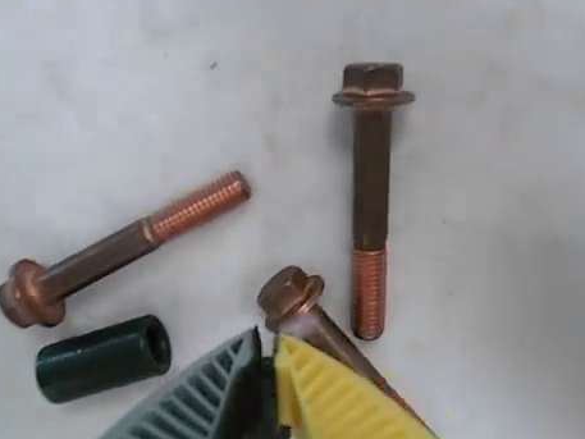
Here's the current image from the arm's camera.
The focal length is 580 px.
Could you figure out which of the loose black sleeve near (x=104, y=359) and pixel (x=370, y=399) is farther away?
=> the loose black sleeve near (x=104, y=359)
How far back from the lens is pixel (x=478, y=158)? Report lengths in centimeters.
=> 16.2 cm
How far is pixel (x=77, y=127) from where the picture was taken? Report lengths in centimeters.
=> 17.4 cm
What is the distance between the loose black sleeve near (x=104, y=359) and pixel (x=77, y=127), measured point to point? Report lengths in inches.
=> 2.7 in
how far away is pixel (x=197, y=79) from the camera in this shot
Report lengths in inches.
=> 6.6 in
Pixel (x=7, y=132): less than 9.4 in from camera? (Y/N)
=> Y
